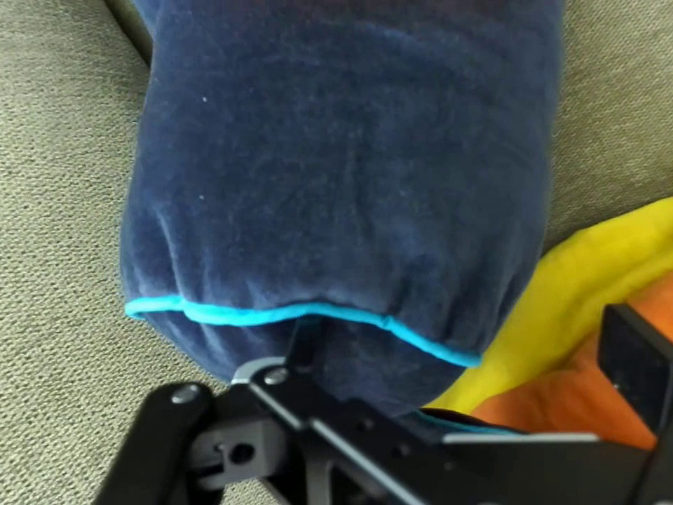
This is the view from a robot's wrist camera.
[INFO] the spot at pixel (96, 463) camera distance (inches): 11
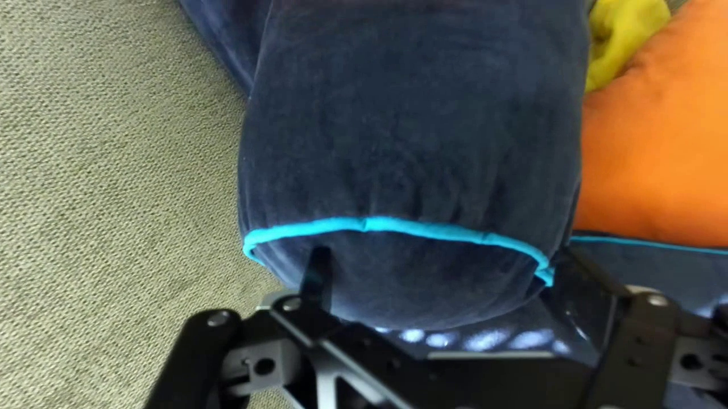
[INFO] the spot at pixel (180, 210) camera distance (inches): 13
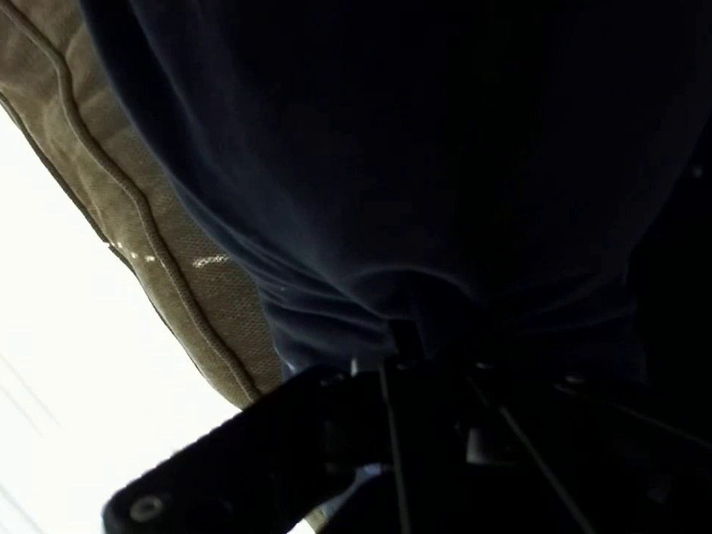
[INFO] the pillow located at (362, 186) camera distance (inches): 5
